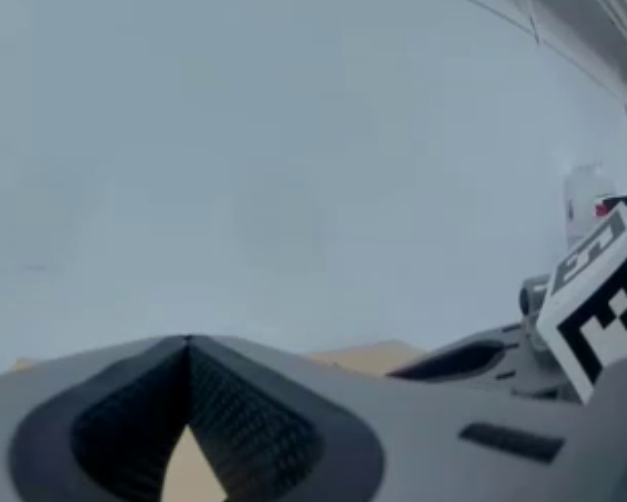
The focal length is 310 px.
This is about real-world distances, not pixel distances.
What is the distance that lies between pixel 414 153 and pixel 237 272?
616mm

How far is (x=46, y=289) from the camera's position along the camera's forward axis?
1.575 ft

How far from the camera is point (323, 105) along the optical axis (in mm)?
771

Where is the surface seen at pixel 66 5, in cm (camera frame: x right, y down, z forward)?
(-53.4, -58.5, 42.2)

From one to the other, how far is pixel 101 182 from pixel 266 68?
0.487 m

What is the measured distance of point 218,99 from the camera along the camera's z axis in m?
0.634

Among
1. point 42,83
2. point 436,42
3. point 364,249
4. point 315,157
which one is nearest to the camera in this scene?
point 42,83

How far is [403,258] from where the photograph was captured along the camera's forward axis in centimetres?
91.6

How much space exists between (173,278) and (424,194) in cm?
73.3

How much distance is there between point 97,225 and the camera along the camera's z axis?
1.721 feet

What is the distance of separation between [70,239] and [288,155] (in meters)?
0.533

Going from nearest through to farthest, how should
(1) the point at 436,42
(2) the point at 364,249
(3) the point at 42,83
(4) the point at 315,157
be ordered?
(3) the point at 42,83, (4) the point at 315,157, (2) the point at 364,249, (1) the point at 436,42

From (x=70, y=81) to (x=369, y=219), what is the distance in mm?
806

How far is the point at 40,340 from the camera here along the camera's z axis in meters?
0.480

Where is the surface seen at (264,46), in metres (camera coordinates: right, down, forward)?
(-0.091, -0.512, 0.683)

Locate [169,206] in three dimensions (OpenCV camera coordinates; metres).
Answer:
(-0.295, -0.088, 0.598)

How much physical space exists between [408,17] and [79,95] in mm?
1070

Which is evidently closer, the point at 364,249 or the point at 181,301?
the point at 181,301

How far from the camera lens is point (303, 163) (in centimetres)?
74.8

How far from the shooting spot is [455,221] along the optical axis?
102.2 centimetres

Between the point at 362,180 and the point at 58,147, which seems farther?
the point at 362,180

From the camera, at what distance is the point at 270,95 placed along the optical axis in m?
0.697

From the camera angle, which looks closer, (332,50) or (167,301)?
(167,301)
